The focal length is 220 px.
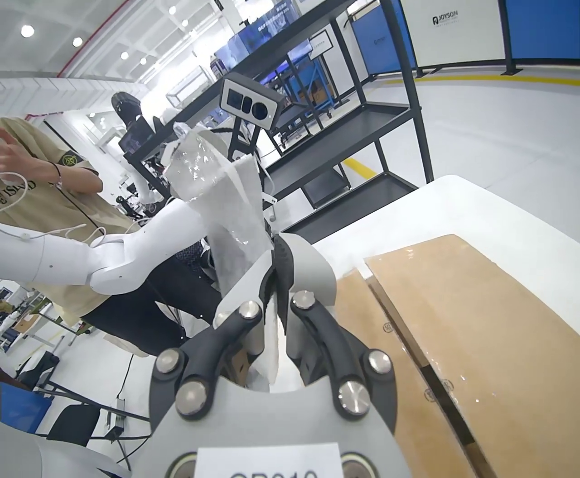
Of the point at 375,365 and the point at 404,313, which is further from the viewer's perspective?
the point at 404,313

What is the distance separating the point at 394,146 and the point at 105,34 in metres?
5.316

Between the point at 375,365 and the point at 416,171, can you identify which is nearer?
the point at 375,365

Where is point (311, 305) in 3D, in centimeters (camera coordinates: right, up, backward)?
(1.0, -2.3, -8.3)

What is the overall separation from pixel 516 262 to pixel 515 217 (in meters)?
0.111

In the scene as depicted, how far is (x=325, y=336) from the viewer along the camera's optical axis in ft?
0.242

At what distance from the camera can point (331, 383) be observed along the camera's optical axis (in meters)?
0.062

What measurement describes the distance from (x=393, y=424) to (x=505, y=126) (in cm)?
218.1

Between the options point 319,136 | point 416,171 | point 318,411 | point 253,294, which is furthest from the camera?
point 416,171

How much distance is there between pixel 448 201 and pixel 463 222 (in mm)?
80

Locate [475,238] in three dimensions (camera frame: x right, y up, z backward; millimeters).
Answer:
(382, 18, -422)

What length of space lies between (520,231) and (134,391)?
2095 mm

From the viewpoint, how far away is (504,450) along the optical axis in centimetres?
12.8

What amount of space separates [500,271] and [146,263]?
1.810 ft

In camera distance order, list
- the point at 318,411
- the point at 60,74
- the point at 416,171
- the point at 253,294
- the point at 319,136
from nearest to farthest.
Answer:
the point at 318,411 → the point at 253,294 → the point at 319,136 → the point at 416,171 → the point at 60,74

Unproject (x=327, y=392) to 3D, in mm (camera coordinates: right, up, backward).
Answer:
(12, -40, -61)

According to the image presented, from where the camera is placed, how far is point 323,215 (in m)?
1.109

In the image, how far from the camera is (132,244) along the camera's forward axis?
437 mm

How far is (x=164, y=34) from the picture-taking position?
405.2cm

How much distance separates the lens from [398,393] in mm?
184

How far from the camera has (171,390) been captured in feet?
0.210

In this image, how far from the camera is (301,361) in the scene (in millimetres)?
91

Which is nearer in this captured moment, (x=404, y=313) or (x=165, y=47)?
(x=404, y=313)
